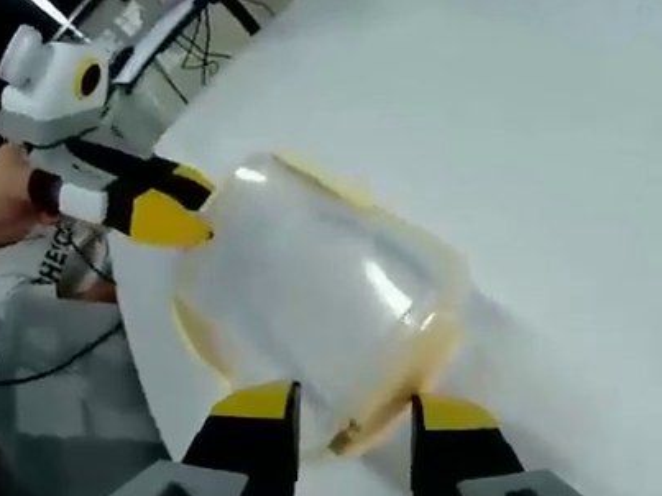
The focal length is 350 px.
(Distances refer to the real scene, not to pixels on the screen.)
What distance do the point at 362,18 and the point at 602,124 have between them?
1.162 ft

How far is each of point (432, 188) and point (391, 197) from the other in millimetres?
30

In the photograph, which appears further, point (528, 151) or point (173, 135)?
point (173, 135)

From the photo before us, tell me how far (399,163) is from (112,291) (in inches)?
29.47

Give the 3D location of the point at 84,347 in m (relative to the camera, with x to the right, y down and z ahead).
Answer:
(-0.298, 0.121, 0.331)

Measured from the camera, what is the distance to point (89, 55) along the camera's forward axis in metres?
0.162

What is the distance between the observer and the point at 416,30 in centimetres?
32.3

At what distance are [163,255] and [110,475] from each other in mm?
260

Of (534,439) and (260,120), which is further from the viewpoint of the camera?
(260,120)

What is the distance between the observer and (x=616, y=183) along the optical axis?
154mm

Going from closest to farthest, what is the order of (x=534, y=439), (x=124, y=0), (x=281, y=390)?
(x=281, y=390), (x=534, y=439), (x=124, y=0)

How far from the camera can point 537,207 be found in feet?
0.586

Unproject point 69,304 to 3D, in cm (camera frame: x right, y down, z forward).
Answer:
(-35.1, 7.8, 36.7)

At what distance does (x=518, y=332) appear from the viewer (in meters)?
0.158

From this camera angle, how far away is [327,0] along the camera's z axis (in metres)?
0.509

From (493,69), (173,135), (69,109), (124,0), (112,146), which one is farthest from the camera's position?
(124,0)

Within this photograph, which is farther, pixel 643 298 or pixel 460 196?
pixel 460 196

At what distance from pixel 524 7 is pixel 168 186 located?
0.376 metres

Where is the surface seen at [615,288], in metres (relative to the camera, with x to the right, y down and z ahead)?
(0.147, 0.022, 0.136)

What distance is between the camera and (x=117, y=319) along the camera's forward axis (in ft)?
1.316

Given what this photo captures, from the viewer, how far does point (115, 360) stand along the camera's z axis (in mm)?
348

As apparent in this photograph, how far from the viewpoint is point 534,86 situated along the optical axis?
212 mm

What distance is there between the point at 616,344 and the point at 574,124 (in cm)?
14.7
